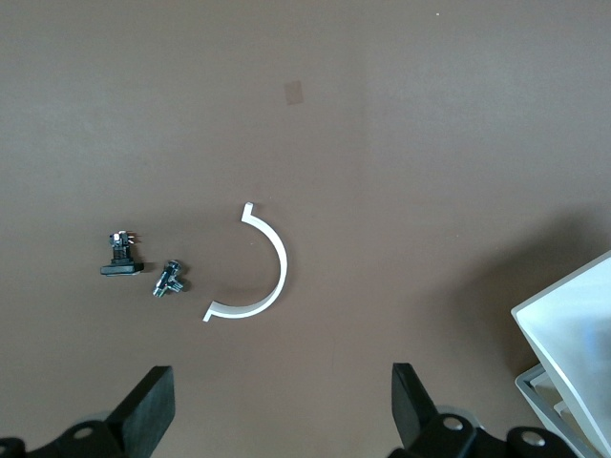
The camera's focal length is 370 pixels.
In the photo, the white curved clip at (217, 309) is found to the left of the gripper.
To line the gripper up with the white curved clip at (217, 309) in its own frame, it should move 0.13m to the left and 0.09m down.
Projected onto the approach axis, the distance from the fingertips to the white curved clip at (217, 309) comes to 0.40m.
